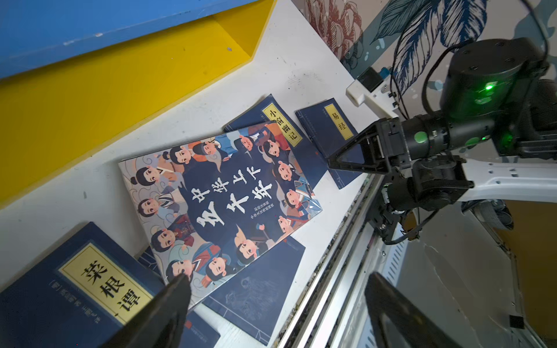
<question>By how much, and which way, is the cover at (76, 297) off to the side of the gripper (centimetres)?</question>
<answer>left by 19.2 centimetres</answer>
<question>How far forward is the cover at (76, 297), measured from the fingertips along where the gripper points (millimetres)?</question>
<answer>~58 millimetres</answer>
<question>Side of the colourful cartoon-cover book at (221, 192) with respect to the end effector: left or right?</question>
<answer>left</answer>
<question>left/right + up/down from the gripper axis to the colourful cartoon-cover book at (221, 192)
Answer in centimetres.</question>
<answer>left by 7.3 centimetres, down by 5.8 centimetres</answer>
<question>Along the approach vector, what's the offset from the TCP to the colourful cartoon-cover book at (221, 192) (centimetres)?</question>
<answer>~16.4 centimetres</answer>
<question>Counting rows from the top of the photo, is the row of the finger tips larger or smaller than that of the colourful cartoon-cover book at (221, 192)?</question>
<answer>larger</answer>
